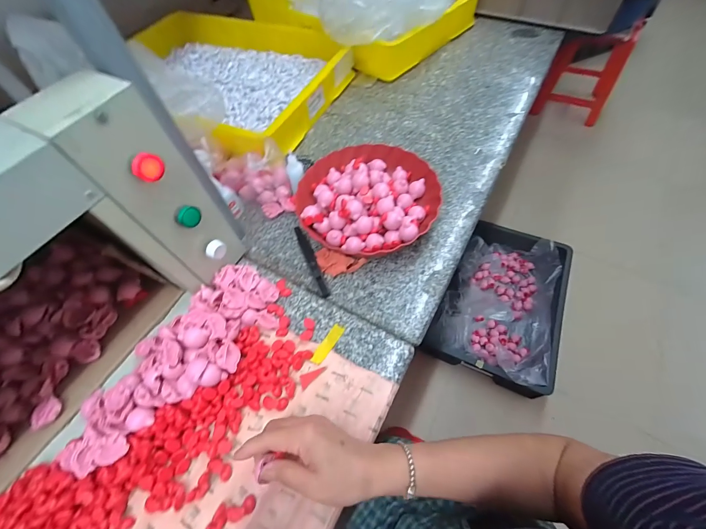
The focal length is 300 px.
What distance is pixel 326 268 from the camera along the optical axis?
0.49 meters

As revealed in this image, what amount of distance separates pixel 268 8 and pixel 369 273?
3.500ft

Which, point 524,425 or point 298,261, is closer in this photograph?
point 298,261

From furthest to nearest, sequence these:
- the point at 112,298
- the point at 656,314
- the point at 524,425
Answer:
the point at 656,314, the point at 524,425, the point at 112,298

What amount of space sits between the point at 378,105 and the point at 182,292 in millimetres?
605

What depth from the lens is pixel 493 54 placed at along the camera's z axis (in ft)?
2.75

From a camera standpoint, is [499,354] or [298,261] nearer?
[298,261]

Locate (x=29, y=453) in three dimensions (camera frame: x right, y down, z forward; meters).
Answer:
(-0.391, 0.228, 0.363)

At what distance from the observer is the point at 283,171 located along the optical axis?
1.859ft

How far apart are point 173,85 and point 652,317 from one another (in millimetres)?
1596

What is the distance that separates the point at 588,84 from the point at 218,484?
100.74 inches

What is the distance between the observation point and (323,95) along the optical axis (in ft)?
2.30

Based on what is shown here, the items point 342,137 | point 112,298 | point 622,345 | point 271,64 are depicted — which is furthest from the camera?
point 622,345

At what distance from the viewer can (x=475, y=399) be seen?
3.258 feet

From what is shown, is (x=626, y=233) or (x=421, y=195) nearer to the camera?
(x=421, y=195)

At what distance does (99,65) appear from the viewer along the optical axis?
292 millimetres

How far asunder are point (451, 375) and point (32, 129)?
3.681 feet

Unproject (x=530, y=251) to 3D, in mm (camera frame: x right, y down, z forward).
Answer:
(738, -53, 1245)

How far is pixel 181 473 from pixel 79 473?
0.10 metres

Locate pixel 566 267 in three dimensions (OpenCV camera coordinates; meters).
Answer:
(0.826, 0.011, 1.162)

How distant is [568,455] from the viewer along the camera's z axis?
0.29m

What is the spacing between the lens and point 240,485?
1.118ft

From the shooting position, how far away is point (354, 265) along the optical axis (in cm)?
47.4
